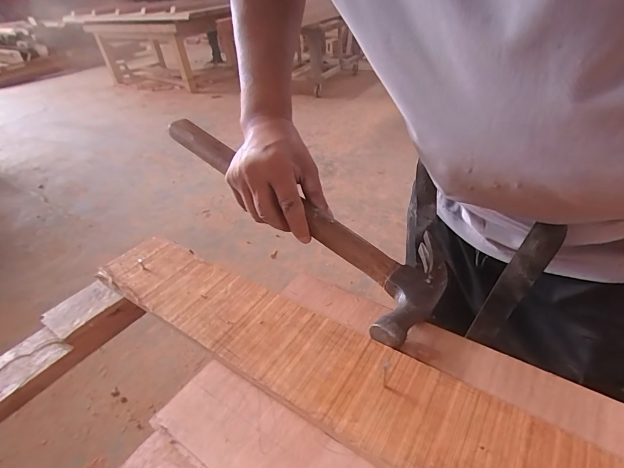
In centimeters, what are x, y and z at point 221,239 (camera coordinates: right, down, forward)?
(-50.7, 3.3, 201.7)

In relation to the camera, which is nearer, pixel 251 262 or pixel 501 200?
pixel 501 200

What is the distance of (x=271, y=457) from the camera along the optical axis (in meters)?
0.245

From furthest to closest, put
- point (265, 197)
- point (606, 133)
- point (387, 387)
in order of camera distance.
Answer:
1. point (265, 197)
2. point (387, 387)
3. point (606, 133)

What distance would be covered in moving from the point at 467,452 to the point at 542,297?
30.7cm

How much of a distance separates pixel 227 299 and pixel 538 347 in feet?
1.410

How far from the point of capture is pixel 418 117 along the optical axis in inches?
11.39

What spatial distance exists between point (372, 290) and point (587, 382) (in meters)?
1.114

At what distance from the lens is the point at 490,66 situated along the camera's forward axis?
7.83 inches

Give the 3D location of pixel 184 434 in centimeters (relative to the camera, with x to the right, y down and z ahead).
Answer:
(-9.3, 14.7, 26.5)

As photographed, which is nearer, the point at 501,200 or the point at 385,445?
the point at 385,445

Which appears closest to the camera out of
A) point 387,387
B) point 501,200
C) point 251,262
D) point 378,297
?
point 387,387

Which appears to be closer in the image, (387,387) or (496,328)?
(387,387)

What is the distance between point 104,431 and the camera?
3.728ft

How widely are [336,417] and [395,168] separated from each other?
228.0 centimetres

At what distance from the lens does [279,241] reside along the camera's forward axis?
6.296 ft

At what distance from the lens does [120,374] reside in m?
1.275

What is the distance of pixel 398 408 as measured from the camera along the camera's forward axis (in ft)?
0.806

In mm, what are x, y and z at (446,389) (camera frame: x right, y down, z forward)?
(98, 113, 251)

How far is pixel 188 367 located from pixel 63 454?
0.405 meters

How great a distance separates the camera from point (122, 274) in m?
0.404

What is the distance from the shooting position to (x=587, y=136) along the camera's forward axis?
7.62 inches

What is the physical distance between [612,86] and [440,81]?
0.103m
